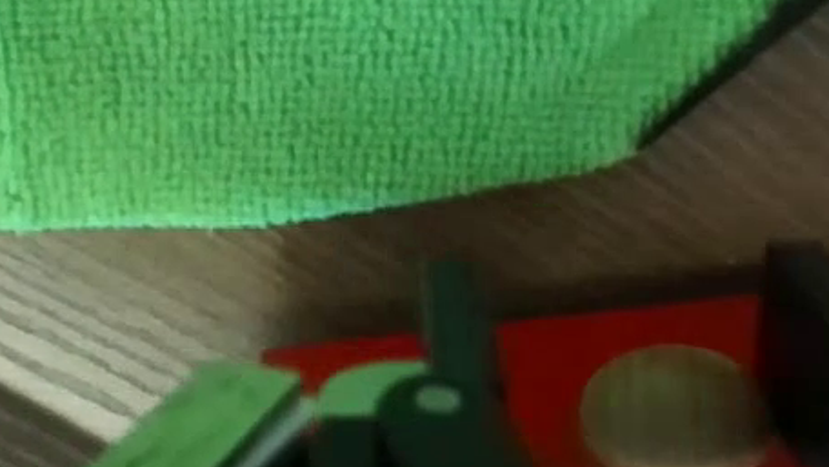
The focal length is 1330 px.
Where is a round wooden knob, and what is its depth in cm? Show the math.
Position in the image: (673, 424)
Opposite edges: (597, 466), (764, 438)
Span in the image = sqrt((764 - 597)^2 + (466 - 438)^2) = 169 px
Actual span: about 2.1 cm
Distance from the camera = focal length * actual span / span in the image = 1330 * 2.1 / 169 = 16.5 cm
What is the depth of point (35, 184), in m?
0.21
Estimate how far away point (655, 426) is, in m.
0.17
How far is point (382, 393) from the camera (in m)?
0.13
